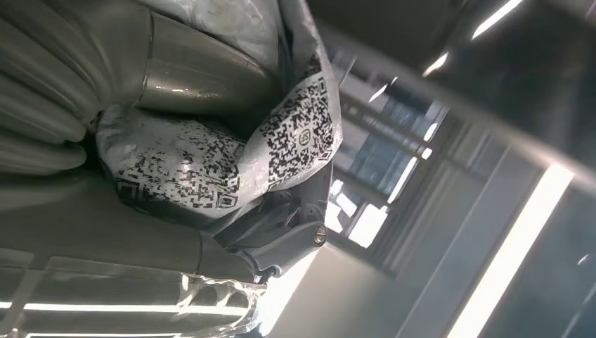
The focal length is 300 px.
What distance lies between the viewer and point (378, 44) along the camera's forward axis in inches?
12.40

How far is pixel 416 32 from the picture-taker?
1.027 feet

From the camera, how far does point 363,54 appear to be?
12.93 inches
